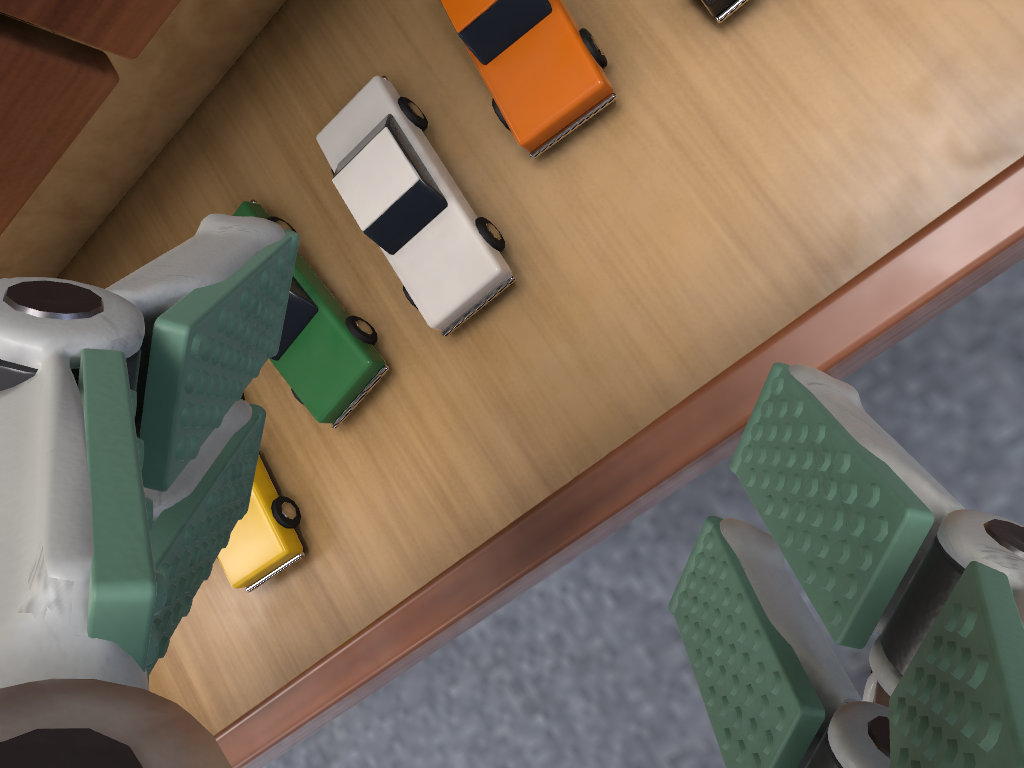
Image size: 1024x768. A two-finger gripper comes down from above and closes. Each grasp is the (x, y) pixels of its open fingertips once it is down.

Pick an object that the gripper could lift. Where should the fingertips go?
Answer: [[368, 246], [472, 156]]

